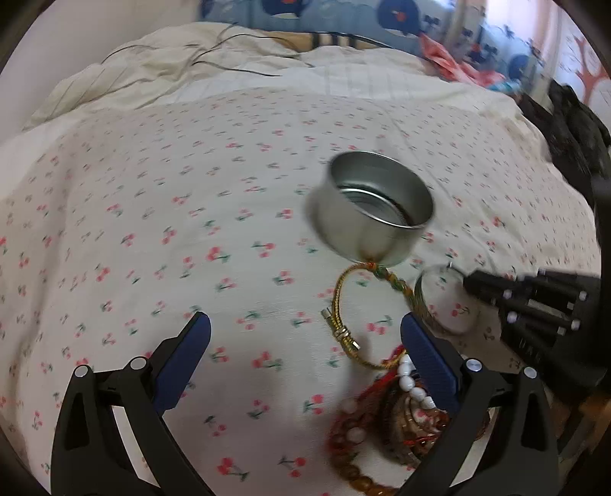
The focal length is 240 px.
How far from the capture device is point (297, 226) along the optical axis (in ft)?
0.649

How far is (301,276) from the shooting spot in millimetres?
168

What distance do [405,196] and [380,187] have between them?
0.028 m

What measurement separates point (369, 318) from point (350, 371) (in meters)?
0.039

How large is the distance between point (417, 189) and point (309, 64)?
63.7 cm

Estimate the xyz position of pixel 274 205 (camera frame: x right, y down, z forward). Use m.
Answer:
(-0.027, -0.040, 0.211)

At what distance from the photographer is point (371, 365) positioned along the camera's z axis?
13.4 cm

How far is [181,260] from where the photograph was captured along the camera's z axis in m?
0.171

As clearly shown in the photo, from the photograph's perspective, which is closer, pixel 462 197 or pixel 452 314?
pixel 452 314

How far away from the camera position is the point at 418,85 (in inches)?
18.61

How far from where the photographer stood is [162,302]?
0.492 feet

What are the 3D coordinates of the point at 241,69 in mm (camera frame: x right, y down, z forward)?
(-172, -492, 490)

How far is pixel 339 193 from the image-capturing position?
159mm

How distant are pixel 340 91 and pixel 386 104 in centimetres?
12.4

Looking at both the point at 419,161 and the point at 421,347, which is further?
the point at 419,161

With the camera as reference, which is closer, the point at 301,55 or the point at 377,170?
the point at 377,170

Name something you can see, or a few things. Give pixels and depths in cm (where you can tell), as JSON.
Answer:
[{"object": "gold bangle", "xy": [338, 301]}, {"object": "empty round silver tin", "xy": [376, 208], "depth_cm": 22.3}, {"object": "thin silver bangle", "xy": [445, 266]}, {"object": "rumpled cream quilt", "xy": [172, 64]}, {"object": "white bead bracelet", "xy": [406, 376]}, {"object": "cherry-print bedsheet", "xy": [152, 228], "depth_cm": 18.7}]

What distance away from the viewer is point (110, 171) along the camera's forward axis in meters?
0.237
